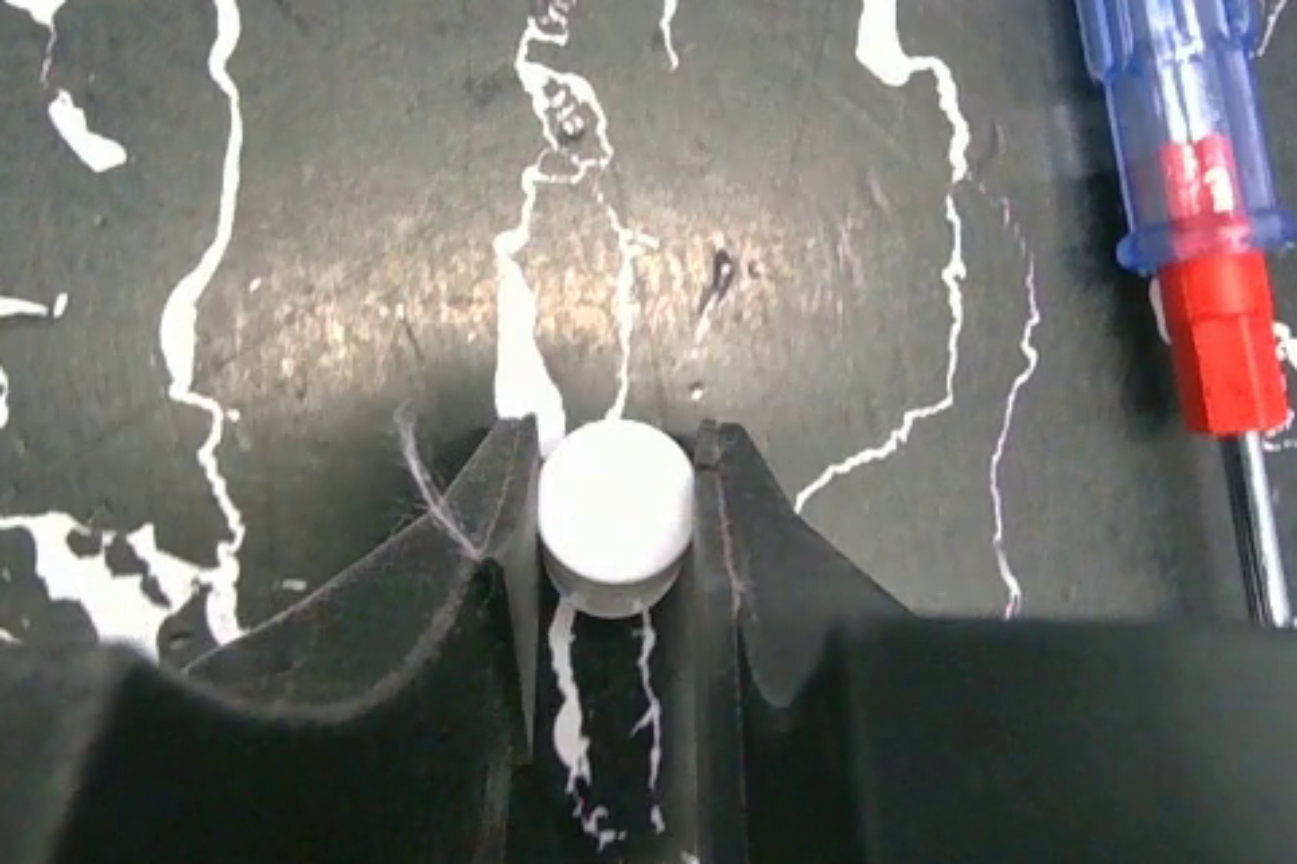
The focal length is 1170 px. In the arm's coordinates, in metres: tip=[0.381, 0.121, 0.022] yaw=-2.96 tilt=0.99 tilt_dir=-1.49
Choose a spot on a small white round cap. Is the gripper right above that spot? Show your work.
Small white round cap: at (614, 469)
Where the gripper would land: (624, 451)
Error right in the picture ≈ -0.002 m
Error up in the picture ≈ -0.002 m
Picture right, in the arm's axes = (cos(yaw), sin(yaw)) = (cos(-2.96), sin(-2.96)) = (-0.984, -0.181)
Picture up, in the arm's axes = (-sin(yaw), cos(yaw)) = (0.181, -0.984)
Move = error right × picture right + error up × picture up = -0.002 × (-0.984, -0.181) + (-0.002) × (0.181, -0.984) = (0.002, 0.002) m
New position = tip + move = (0.381, 0.121) + (0.002, 0.002) = (0.383, 0.123) m
Distance to move = √(0.002² + 0.002²) = 0.003 m
Lined up (within 0.02 m)? 0.003 < 0.02, so yes
